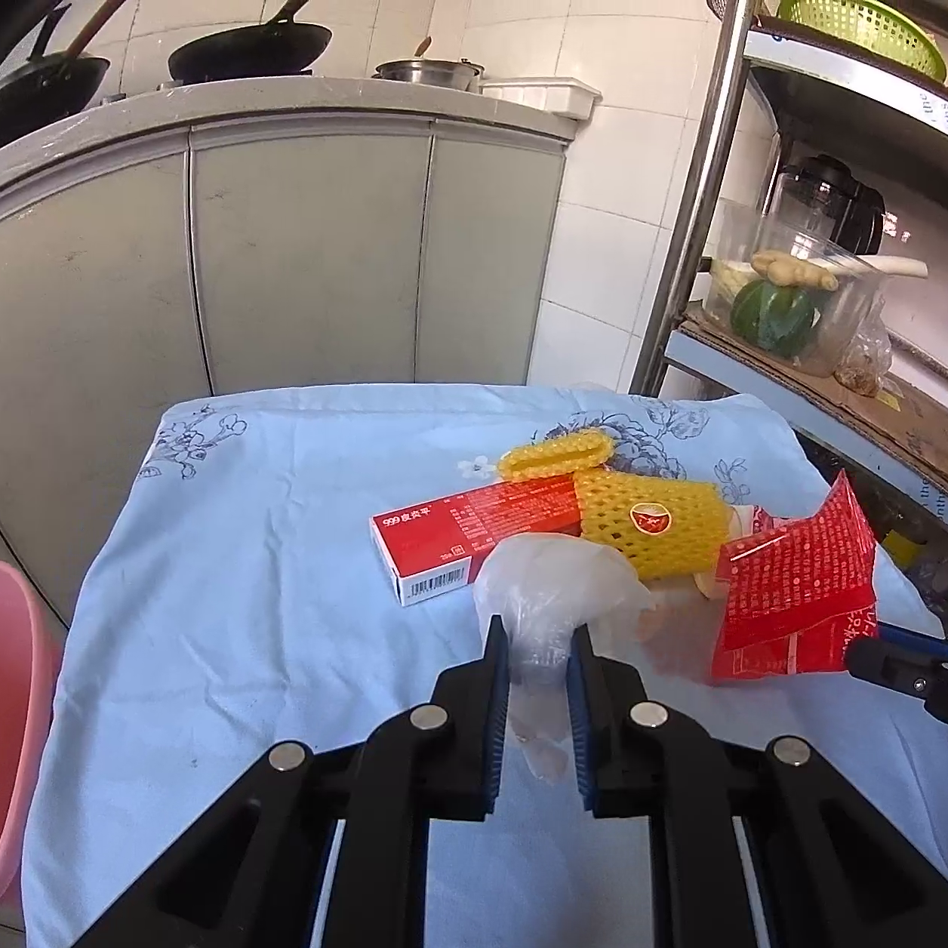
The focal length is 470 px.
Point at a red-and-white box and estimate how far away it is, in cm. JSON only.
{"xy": [435, 546], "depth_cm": 20.0}
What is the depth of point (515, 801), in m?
0.15
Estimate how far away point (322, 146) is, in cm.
43.3
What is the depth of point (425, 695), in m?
0.17
